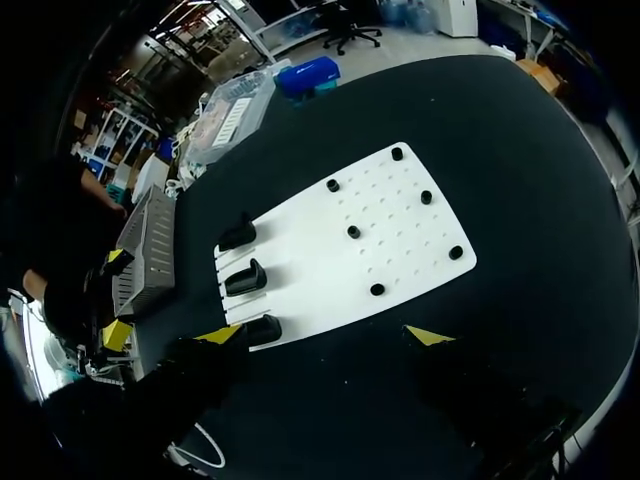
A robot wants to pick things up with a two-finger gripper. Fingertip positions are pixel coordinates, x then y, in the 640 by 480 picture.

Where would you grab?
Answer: [[248, 263], [257, 301]]

